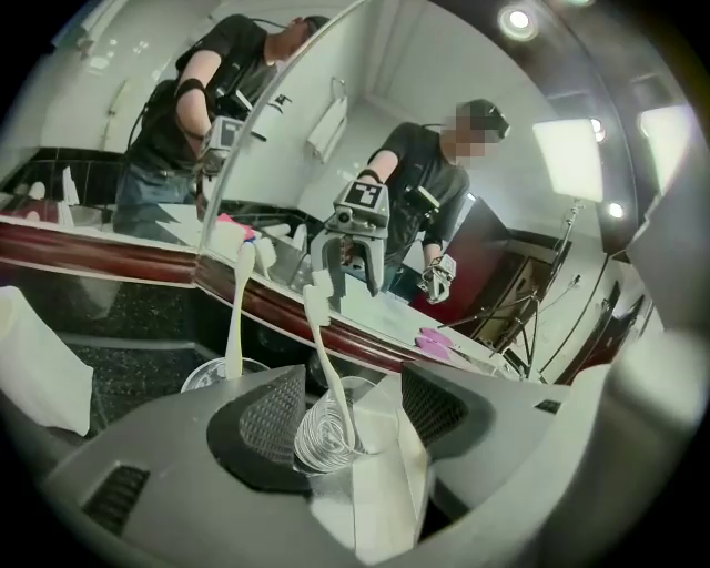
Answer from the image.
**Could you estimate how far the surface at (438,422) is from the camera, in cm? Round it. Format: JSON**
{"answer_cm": 6}

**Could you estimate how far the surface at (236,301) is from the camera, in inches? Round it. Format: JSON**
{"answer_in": 5}

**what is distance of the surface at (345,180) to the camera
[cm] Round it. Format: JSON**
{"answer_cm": 137}

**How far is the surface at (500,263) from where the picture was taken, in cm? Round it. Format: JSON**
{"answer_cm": 159}

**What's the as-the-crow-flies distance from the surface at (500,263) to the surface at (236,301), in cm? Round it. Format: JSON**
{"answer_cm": 238}

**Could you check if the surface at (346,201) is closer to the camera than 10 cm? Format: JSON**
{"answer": false}

